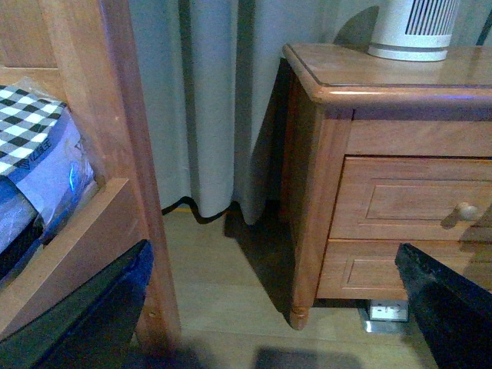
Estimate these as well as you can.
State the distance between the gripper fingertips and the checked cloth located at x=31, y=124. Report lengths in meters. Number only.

0.267

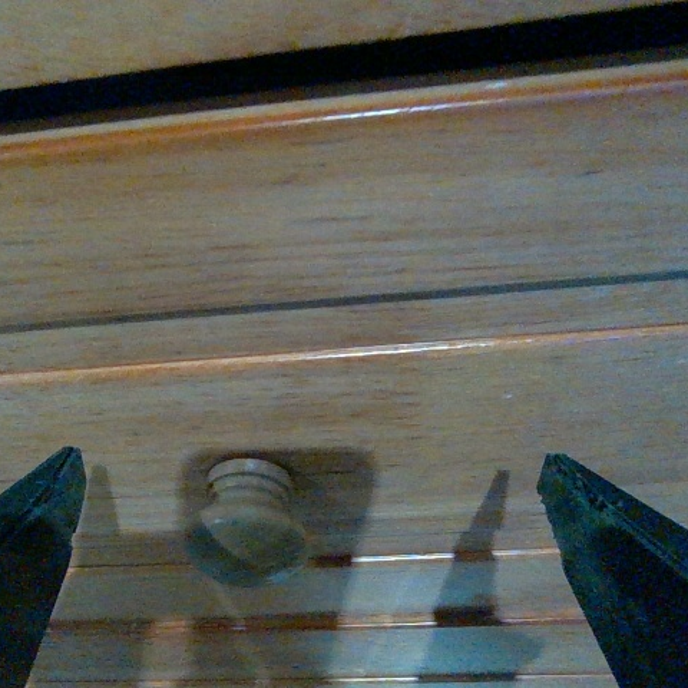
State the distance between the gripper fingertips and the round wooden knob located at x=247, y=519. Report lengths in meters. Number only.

0.015

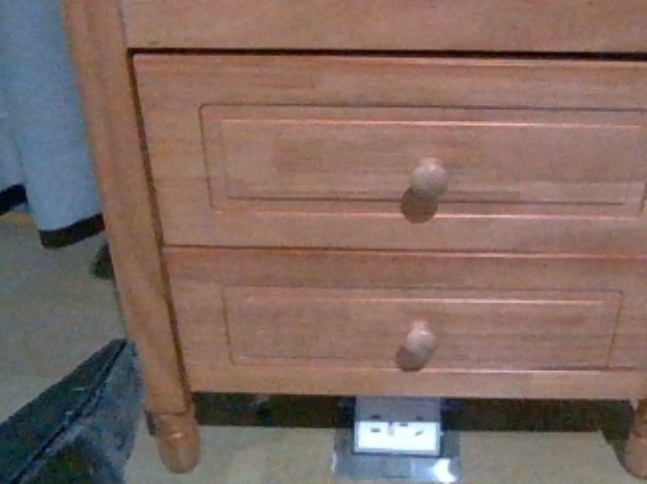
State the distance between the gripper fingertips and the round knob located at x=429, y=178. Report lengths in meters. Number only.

0.404

